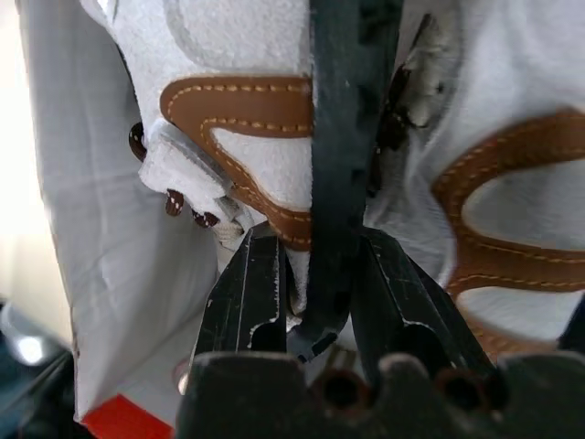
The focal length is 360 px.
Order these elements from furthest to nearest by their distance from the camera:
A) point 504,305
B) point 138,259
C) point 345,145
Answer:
point 138,259 → point 504,305 → point 345,145

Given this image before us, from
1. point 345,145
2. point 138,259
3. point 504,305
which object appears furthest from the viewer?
point 138,259

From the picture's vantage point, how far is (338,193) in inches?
2.70

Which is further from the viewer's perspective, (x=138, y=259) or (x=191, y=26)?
(x=138, y=259)

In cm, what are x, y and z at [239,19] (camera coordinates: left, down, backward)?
(0.9, -3.5, -6.3)

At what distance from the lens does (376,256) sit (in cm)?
7.7

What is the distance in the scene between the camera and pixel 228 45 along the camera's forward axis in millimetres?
66

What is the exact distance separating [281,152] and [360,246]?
2.9 centimetres

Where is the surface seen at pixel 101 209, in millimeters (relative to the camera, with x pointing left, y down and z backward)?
(84, -4, -161)

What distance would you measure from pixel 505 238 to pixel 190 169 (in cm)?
7.9

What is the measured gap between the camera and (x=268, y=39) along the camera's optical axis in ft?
0.204

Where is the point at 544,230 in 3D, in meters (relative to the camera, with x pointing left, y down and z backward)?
(-0.059, 0.003, -0.082)

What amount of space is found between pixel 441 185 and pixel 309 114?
0.133 feet

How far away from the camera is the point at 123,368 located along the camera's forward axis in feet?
0.683

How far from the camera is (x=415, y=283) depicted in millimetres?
70

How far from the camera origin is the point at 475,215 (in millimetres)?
87

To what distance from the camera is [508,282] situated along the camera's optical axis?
92 millimetres

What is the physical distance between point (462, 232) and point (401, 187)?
1.9cm

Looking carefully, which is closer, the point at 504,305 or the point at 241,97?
the point at 241,97

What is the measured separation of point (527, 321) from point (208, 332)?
86 millimetres

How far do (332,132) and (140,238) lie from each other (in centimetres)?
14.2

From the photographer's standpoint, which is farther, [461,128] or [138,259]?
[138,259]

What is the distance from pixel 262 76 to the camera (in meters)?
0.065
